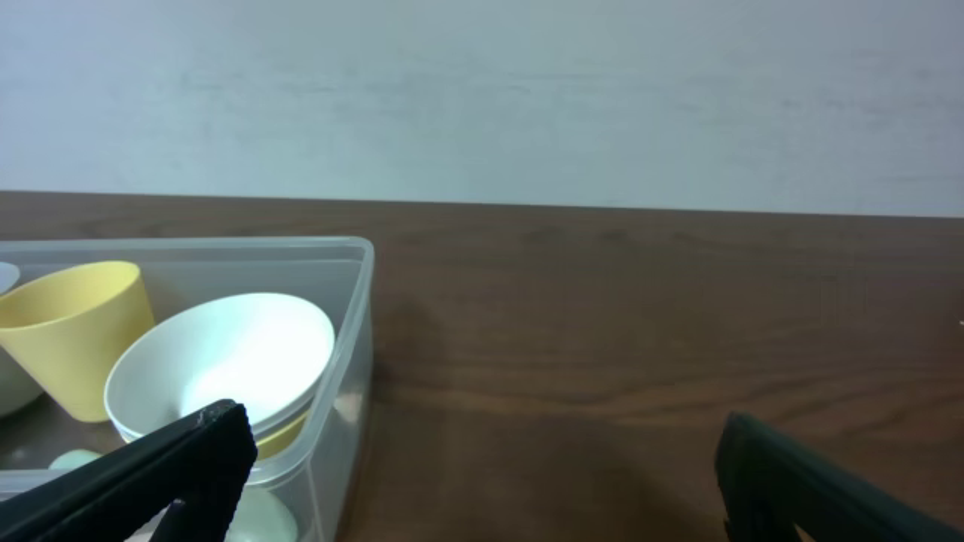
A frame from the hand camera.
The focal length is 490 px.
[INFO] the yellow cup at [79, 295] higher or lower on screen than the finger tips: higher
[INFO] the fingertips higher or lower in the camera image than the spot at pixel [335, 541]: higher
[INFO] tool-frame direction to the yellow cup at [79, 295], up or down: down
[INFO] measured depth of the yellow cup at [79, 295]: 31.2 cm
